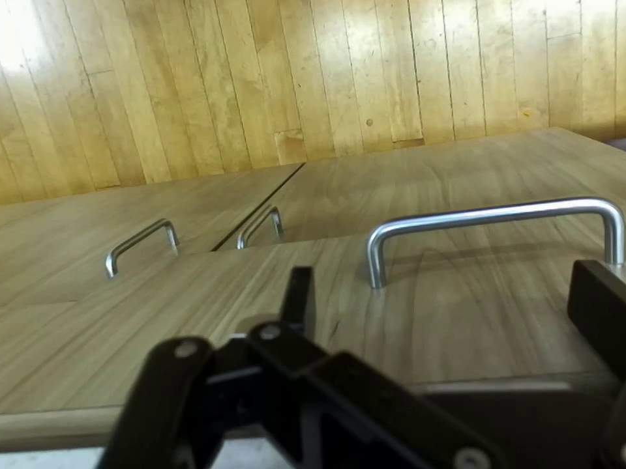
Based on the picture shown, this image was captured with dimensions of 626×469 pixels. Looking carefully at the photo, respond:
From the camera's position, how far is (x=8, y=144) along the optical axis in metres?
1.061

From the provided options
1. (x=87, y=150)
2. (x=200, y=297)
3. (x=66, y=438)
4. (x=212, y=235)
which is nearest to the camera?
(x=66, y=438)

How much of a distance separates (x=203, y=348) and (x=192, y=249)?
0.379 m

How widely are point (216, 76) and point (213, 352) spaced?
0.907m

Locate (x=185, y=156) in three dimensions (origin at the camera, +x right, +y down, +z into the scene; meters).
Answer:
(-0.261, -0.161, 1.006)

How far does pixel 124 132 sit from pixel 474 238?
923 millimetres

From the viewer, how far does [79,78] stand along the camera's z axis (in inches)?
38.91

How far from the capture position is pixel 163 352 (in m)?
0.109

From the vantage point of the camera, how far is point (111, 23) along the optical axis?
94.1 centimetres

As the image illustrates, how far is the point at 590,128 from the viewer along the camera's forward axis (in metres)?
0.838

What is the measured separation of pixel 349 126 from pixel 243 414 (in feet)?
2.797

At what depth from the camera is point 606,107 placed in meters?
0.821

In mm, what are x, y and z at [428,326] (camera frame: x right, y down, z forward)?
(43, 35, 175)

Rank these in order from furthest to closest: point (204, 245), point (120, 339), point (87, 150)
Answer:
point (87, 150) → point (204, 245) → point (120, 339)

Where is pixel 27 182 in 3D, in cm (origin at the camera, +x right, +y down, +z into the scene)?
(-61.3, -11.4, 108.2)

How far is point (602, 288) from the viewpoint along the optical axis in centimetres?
13.4

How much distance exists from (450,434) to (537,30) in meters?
0.910

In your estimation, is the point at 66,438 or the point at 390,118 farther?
the point at 390,118

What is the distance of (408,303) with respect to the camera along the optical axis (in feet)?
0.639

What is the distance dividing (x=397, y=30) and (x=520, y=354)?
0.815 m

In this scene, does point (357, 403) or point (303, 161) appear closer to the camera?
point (357, 403)

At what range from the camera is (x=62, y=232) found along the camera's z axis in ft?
2.171
